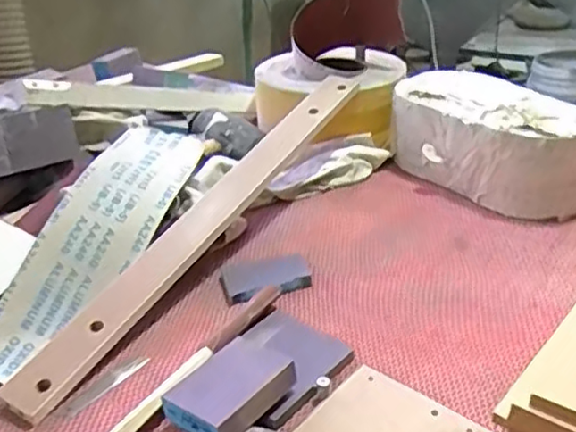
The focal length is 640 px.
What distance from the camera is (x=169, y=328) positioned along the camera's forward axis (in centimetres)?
67.2

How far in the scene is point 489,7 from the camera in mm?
2380

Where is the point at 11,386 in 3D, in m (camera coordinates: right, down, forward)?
(-0.254, 0.157, 0.575)

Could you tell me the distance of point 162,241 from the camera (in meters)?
0.72

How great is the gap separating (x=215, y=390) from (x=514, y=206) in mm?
467

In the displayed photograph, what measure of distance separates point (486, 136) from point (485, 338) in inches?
11.02

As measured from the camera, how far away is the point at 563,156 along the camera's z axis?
2.549 feet

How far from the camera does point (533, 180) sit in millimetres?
798

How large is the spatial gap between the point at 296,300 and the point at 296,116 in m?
0.30

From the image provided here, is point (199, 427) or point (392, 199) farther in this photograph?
point (392, 199)

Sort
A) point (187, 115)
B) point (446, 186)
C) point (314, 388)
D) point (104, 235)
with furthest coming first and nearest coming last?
point (187, 115), point (446, 186), point (104, 235), point (314, 388)

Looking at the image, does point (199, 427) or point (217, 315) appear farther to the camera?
point (217, 315)

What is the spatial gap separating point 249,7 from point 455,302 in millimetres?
1559

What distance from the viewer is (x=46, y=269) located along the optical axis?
679 millimetres

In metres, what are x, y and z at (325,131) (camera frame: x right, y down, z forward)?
(0.055, -0.124, 0.949)

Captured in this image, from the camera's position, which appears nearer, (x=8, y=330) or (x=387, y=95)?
(x=8, y=330)

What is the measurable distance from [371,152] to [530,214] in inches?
9.48

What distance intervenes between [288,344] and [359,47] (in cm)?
60.1

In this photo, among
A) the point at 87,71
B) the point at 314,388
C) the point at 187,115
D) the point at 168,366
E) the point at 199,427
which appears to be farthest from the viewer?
the point at 87,71

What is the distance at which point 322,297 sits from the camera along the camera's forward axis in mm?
700

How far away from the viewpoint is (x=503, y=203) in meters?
0.83

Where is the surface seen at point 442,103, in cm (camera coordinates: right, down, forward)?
(20.6, -15.1, 87.3)

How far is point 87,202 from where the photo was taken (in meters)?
0.72
